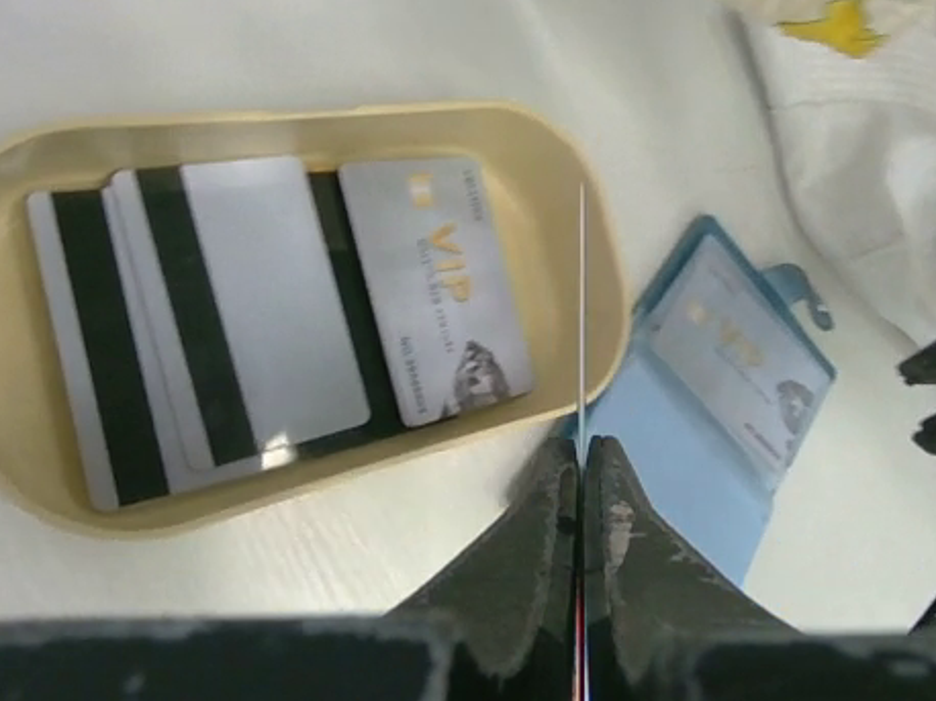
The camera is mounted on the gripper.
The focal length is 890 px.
Q1. Give me the depth of the pale VIP card at (415,199). Tell me briefly.
A1. I'd estimate 29.2 cm.

Q2. How big is the pale VIP card at (415,199) along its longest side? Tell me briefly.
A2. It comes to about 8.6 cm.

